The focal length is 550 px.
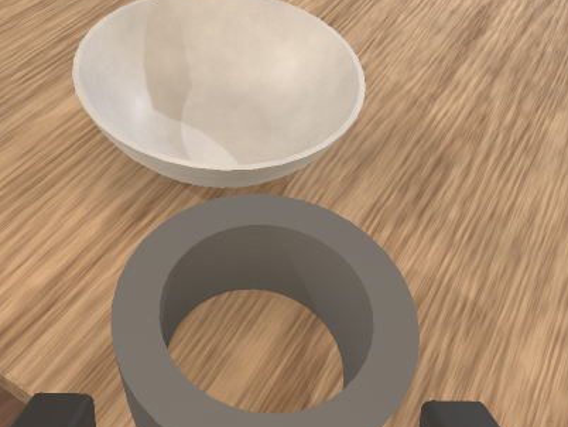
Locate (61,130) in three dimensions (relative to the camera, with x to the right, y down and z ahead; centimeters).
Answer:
(-12.5, -4.6, 30.2)

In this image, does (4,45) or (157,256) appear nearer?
(157,256)

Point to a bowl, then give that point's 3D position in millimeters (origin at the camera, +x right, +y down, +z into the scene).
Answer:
(218,85), at (-40, -77, 337)

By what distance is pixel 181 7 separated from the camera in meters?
0.325

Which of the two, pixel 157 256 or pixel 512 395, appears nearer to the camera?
pixel 157 256

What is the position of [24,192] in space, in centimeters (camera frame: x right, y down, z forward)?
(-13.2, -1.0, 27.0)

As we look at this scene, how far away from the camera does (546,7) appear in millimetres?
458

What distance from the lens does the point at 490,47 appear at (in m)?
0.411

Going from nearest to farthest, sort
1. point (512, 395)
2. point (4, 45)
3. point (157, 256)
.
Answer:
1. point (157, 256)
2. point (512, 395)
3. point (4, 45)

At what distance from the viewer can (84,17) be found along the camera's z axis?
0.373 m

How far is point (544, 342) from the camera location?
0.255 m

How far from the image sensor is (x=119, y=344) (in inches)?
6.87

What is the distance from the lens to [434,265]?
27.5cm

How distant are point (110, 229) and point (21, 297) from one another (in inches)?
2.06

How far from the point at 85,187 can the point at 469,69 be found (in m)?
0.267

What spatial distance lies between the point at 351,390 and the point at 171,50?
9.23 inches

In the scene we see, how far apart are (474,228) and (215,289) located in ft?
0.471

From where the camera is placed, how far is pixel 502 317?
0.855ft
